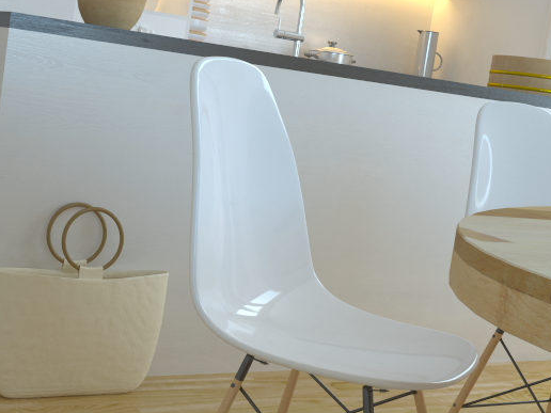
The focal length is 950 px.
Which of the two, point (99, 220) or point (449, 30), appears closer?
point (99, 220)

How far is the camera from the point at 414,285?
124 inches

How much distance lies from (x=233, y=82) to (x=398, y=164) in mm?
1449

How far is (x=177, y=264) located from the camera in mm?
2657

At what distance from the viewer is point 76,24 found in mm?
2363

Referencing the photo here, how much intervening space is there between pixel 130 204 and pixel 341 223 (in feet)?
2.35

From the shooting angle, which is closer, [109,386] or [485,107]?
[485,107]

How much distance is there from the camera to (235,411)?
2.51 metres

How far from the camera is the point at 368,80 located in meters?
2.89

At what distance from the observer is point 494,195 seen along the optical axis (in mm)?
2218

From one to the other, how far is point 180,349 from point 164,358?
0.18ft

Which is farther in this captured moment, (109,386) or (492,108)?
(109,386)

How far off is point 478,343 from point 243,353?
96 centimetres

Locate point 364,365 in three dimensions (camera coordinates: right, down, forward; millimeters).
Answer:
(139, 249, 1507)

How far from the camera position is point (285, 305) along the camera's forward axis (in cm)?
172

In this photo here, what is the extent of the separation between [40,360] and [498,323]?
63.4 inches

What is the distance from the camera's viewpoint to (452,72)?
5.89m

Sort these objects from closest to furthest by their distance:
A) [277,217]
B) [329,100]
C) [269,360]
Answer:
[269,360] → [277,217] → [329,100]

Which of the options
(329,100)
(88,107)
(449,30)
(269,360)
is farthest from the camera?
(449,30)

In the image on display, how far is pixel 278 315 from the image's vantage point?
168cm

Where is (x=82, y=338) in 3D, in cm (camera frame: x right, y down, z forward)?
(-49, 33, 238)

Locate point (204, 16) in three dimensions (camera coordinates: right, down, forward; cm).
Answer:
(-37, -100, 491)

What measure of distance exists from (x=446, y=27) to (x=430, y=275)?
10.3 feet
